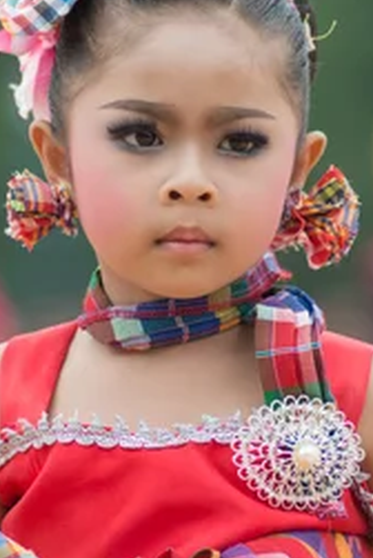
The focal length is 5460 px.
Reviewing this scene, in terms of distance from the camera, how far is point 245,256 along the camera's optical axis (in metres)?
5.95

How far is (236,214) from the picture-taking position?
5891 mm

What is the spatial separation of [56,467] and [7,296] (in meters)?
33.6

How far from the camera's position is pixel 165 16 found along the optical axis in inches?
236

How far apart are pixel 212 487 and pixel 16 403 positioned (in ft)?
1.29

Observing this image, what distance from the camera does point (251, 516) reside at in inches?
225

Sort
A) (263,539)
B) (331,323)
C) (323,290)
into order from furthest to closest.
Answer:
(323,290) → (331,323) → (263,539)

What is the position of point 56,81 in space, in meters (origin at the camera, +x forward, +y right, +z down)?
(6.26, -0.15, -0.23)

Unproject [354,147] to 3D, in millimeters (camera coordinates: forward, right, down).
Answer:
(41950, 1288, -1007)

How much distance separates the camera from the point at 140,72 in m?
5.94

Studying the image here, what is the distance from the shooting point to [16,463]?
236 inches

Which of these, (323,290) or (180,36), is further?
(323,290)

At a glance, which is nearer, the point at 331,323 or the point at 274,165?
the point at 274,165

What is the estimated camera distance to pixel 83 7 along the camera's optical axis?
6.19 m

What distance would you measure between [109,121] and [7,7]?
13.0 inches

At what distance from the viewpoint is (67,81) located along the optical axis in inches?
244

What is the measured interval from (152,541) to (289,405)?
0.82 ft

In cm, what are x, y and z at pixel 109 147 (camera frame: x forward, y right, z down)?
(597, -8, -14)

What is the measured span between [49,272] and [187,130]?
3294 cm

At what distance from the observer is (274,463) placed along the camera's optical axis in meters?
5.76

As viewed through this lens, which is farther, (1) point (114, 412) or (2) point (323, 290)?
(2) point (323, 290)

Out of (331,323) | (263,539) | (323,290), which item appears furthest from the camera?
(323,290)

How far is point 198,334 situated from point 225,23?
1.14 feet
